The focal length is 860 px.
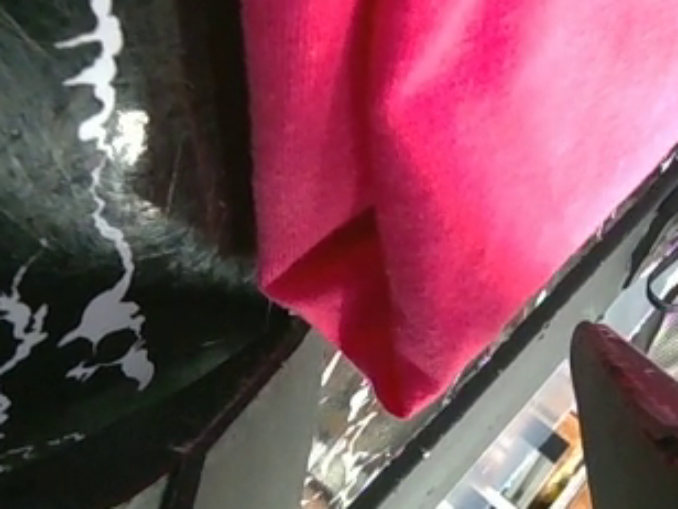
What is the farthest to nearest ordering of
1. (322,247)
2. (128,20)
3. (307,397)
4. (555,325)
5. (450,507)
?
1. (450,507)
2. (555,325)
3. (307,397)
4. (322,247)
5. (128,20)

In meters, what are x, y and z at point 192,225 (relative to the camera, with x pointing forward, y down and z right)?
(0.107, -0.004, -0.017)

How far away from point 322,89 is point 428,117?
0.038ft

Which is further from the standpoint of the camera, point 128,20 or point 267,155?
point 267,155

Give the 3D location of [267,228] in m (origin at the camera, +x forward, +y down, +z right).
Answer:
(0.110, -0.003, -0.009)

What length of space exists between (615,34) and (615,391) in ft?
0.16

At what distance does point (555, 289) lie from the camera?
1.291 feet

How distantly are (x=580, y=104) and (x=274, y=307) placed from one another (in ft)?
0.19

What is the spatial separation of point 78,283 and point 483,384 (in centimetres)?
28.9

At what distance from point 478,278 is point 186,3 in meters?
0.05

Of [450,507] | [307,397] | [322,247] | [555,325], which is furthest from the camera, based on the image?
[450,507]

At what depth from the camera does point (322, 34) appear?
83mm

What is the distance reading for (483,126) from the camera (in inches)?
3.87

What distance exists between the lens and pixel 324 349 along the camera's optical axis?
165mm

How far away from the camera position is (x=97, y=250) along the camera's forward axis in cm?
9.6

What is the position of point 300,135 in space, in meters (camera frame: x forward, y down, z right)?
(0.096, -0.013, -0.004)

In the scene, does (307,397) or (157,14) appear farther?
(307,397)

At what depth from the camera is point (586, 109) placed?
115 millimetres

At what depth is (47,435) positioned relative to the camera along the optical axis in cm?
11.3

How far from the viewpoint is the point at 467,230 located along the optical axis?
10.6cm

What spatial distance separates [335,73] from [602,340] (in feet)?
0.20

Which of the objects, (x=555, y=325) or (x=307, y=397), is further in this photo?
(x=555, y=325)

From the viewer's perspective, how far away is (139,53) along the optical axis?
0.08 m
